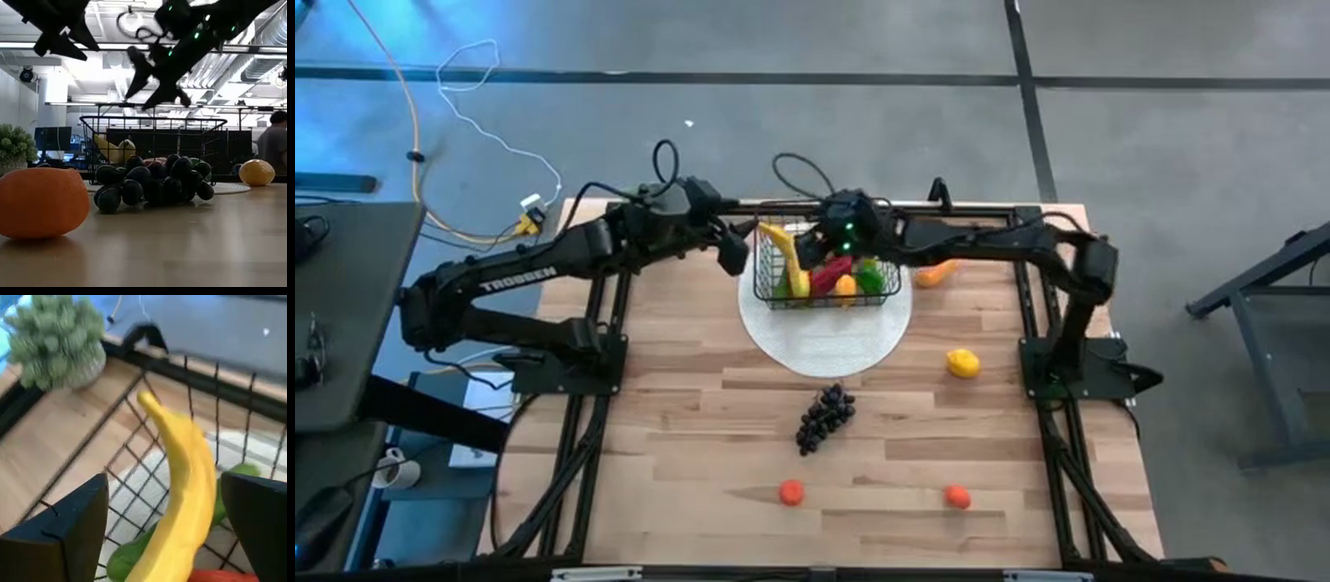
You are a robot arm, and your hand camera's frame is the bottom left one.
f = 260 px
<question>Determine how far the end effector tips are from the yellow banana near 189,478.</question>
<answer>10.0 cm</answer>
